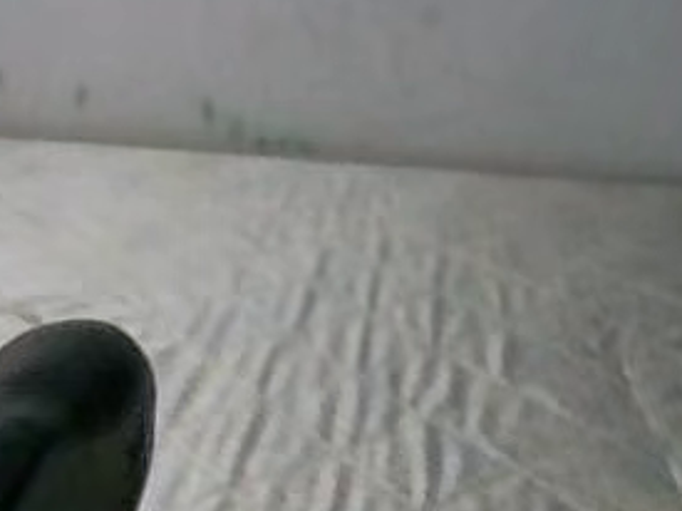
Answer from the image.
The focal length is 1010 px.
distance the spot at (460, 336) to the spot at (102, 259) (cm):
39.3
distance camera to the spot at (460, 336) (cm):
93.2
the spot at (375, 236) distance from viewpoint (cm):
115.6
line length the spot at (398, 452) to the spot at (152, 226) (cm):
51.3
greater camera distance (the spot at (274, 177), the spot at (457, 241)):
spot at (274, 177)
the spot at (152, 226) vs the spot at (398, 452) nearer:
spot at (398, 452)
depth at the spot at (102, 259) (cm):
107.5
